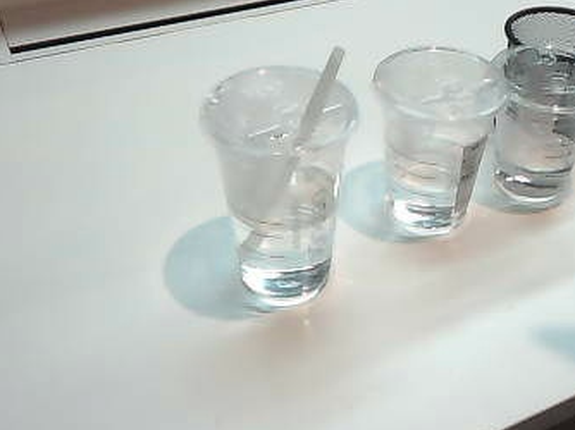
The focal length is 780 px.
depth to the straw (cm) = 49
